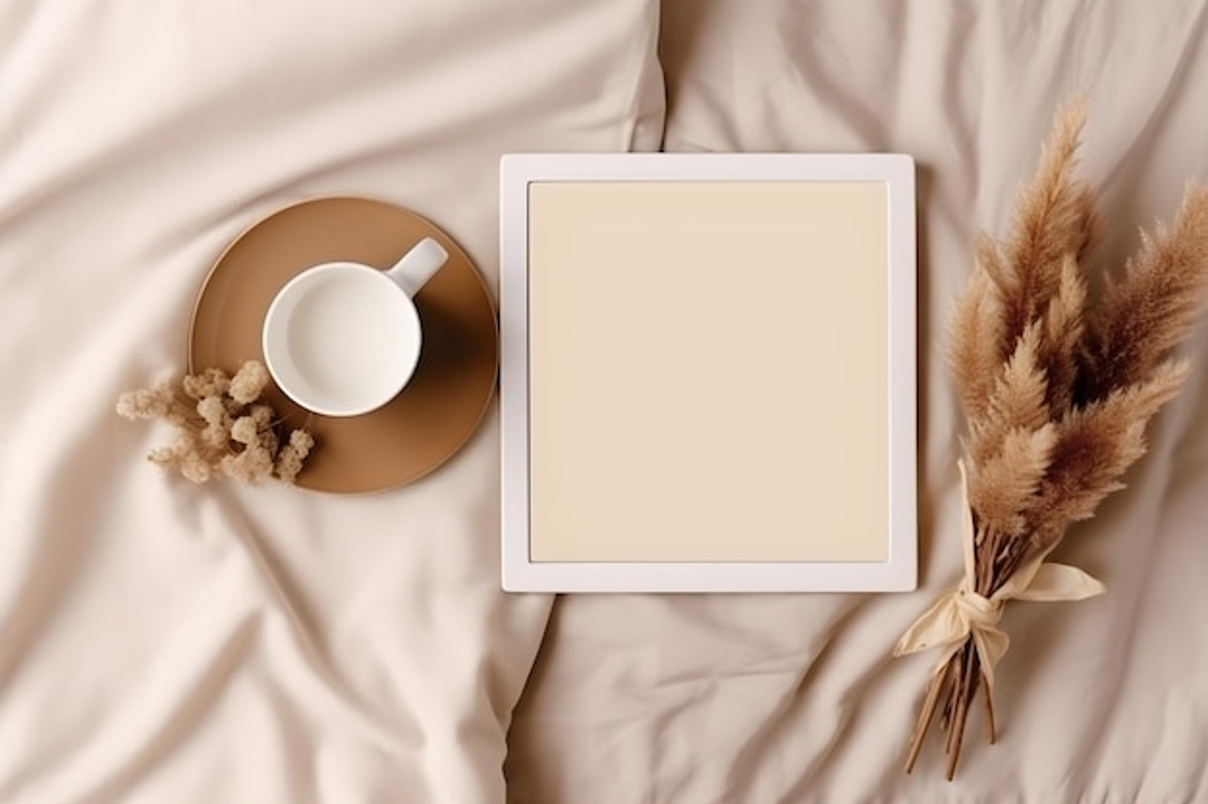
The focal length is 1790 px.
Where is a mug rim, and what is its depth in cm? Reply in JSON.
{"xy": [284, 319], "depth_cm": 92.4}
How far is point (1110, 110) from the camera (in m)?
0.966
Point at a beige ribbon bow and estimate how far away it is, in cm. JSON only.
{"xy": [988, 610], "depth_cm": 93.4}
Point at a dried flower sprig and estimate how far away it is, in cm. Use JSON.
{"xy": [220, 427], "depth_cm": 93.2}
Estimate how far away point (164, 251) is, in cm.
95.6
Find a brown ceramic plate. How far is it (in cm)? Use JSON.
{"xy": [440, 361], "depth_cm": 95.3}
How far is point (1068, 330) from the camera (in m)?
0.909
